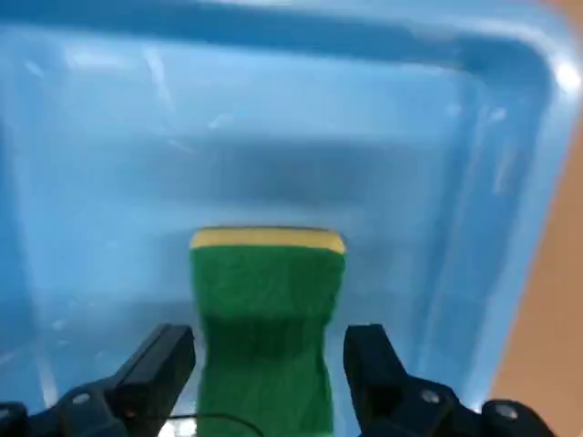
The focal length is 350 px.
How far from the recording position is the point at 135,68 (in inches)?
5.92

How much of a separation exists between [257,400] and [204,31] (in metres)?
0.17

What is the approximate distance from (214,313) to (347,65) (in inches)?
5.06

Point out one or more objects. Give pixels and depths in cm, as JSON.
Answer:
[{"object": "dark blue tray", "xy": [274, 119], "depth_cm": 16.4}, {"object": "sponge", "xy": [265, 309], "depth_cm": 16.3}]

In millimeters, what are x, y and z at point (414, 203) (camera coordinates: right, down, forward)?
(63, -10, 184)

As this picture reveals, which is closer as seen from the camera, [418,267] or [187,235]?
[187,235]

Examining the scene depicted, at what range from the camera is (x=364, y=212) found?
7.20 inches

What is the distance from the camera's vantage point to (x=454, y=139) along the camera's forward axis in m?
0.18

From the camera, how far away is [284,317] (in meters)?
0.17

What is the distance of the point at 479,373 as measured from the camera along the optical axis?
0.19 metres

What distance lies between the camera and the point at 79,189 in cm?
16.4

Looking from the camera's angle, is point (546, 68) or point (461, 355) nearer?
point (546, 68)

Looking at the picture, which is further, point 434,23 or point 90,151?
point 90,151

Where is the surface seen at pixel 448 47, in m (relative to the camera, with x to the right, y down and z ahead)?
(0.065, -0.073, 0.146)

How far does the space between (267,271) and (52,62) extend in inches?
5.00

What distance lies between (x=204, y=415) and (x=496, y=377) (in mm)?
186

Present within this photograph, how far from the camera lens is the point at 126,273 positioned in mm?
179

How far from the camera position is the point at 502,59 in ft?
0.48
